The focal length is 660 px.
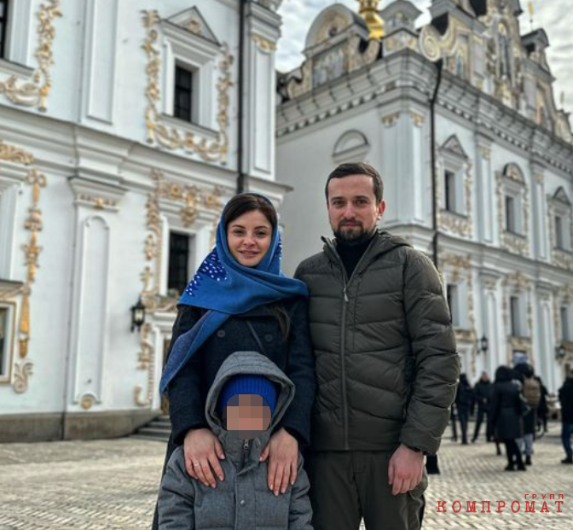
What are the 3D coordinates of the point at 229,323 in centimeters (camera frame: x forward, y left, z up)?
(259, 22, -23)

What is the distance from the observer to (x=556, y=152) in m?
29.0

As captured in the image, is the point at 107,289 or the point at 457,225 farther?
the point at 457,225

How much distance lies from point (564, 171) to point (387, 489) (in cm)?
2991

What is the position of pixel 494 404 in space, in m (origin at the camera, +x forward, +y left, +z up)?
(10.20, -3.24, -2.17)

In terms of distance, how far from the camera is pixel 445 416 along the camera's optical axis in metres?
2.54

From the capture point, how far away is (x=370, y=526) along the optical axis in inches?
105

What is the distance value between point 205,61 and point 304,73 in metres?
9.11

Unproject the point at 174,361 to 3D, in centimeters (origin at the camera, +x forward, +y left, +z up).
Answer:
(259, 44, -38)

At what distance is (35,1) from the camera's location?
43.3 feet

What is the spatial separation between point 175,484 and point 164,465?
17cm

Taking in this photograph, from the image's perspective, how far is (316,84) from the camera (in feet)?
80.1

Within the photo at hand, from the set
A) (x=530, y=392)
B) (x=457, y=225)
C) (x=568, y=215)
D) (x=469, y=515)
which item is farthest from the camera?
(x=568, y=215)

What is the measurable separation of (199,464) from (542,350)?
26.2 metres

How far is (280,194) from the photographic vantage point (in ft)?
56.3

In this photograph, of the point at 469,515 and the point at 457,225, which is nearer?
the point at 469,515

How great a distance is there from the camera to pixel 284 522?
2.39 m

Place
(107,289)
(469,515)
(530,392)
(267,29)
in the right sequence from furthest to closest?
(267,29)
(107,289)
(530,392)
(469,515)

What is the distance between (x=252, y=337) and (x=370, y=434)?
62 cm

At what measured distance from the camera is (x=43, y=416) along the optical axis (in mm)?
12078

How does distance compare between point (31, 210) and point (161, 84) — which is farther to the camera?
point (161, 84)

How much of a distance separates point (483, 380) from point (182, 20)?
11.3 m

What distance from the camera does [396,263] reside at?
276cm
